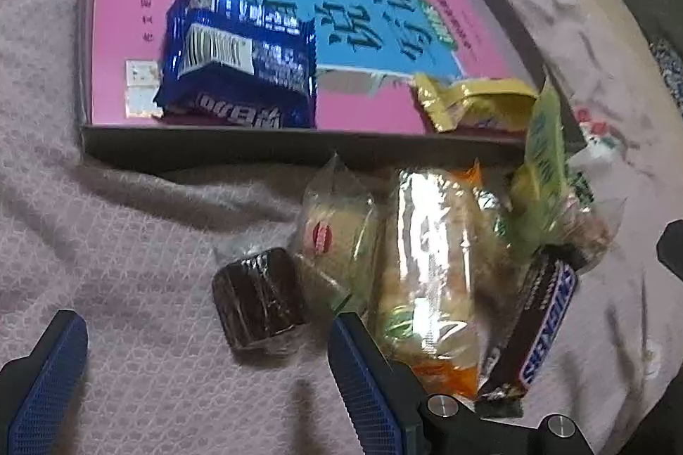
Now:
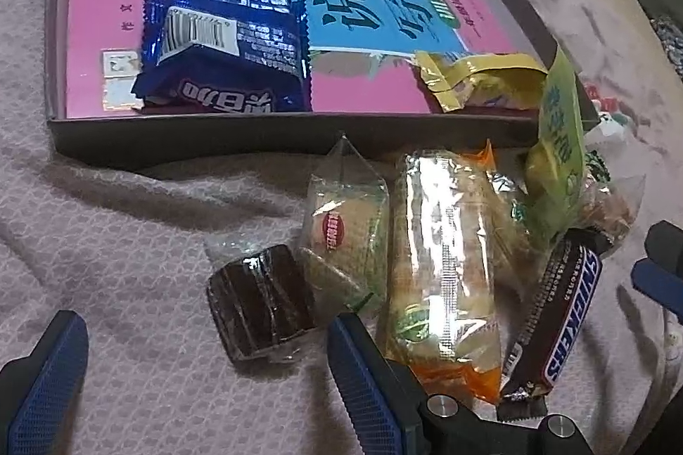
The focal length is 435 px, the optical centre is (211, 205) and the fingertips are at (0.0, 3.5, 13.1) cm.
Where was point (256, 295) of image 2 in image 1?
[252, 293]
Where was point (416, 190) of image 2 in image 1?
[407, 203]
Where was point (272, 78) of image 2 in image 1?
[282, 95]
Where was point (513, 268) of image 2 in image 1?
[494, 279]
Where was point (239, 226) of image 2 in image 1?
[245, 229]
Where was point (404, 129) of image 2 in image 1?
[399, 147]
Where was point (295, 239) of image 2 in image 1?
[290, 244]
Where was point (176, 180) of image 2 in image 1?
[193, 185]
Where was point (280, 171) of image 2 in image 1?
[285, 181]
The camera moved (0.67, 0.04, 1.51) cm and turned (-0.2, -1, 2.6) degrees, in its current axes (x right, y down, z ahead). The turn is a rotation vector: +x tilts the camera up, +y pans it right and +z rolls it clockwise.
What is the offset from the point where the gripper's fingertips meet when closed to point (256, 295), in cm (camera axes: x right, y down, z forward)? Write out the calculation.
Same point in image 1: (252, 293)
Lens distortion: small
Corrected for the turn = (252, 293) rotated by (0.2, 1, -2.6) degrees = (264, 289)
Parallax in x = 264 - 256 = 8 px, too small to triangulate
Depth by eye ~ 12.0 cm
Right of the camera = (x - centre x) * depth / focal length = (256 - 211) * 12.0 / 435 = 1.2 cm
Down from the camera = (y - centre y) * depth / focal length = (295 - 205) * 12.0 / 435 = 2.5 cm
From the fingertips = (right, down, depth) - fingertips = (1.2, 2.5, 12.0) - (0.0, 3.5, 13.1) = (1.2, -1.0, -1.1) cm
Between the fingers? maybe
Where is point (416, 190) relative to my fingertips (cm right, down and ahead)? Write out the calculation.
Same point in image 1: (407, 203)
Lens distortion: too large to triangulate
Depth by eye ~ 14.4 cm
Right of the camera ~ 7.4 cm
Down from the camera ~ -0.5 cm
From the fingertips = (right, down, depth) - fingertips = (7.4, -0.5, 14.4) - (0.0, 3.5, 13.1) = (7.4, -4.0, 1.3) cm
Between the fingers? no
